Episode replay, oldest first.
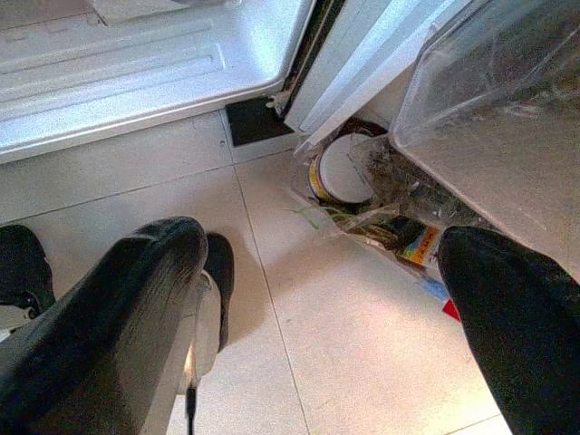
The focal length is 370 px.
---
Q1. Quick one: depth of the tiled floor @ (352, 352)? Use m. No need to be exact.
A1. 0.62 metres.

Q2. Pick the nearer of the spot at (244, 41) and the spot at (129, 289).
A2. The nearer one is the spot at (129, 289).

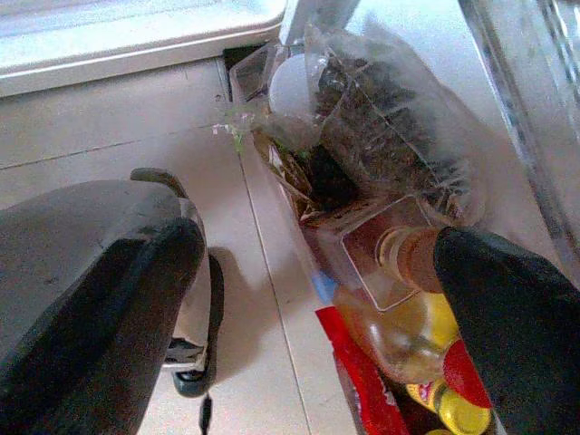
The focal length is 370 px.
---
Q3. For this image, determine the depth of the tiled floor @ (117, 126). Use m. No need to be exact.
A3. That's 0.59 metres.

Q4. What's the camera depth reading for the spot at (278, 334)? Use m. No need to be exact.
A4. 0.61 metres from the camera.

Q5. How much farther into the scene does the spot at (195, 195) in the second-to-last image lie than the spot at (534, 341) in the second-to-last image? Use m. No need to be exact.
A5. The spot at (195, 195) in the second-to-last image is farther by 0.53 metres.

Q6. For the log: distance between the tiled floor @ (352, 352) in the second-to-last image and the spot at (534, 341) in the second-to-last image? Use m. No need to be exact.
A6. Just about 0.60 metres.

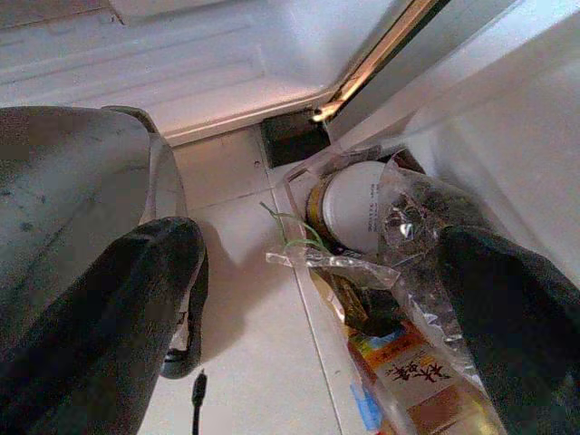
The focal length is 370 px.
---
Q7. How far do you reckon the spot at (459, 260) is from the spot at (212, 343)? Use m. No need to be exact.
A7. Close to 0.53 metres.

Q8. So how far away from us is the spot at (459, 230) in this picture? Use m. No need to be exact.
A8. Around 0.09 metres.

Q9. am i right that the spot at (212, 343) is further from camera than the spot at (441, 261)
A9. yes

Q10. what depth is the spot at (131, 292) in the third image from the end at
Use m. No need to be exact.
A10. It's 0.06 metres away.

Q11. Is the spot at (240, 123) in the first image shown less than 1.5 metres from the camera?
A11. yes

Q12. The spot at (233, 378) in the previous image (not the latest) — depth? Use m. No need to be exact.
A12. Depth: 0.59 metres.

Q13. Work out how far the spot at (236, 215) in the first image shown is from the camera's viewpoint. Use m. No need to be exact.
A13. About 0.61 metres from the camera.

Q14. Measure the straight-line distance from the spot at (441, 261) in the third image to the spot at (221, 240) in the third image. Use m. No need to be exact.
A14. Looks like 0.51 metres.

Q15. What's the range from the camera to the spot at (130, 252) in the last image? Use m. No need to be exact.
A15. It's about 0.07 metres away.

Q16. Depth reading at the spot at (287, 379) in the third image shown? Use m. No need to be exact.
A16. Maybe 0.55 metres.

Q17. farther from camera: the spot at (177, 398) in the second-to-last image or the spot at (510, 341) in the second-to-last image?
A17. Looks like the spot at (177, 398) in the second-to-last image.

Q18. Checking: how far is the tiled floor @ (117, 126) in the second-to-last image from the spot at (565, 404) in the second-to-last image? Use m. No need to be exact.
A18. Straight line: 0.64 metres.

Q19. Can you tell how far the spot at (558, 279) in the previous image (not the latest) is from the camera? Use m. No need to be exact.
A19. Roughly 0.07 metres.

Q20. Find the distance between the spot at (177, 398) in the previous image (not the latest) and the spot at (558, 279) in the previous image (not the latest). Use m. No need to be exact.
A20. It's about 0.62 metres.

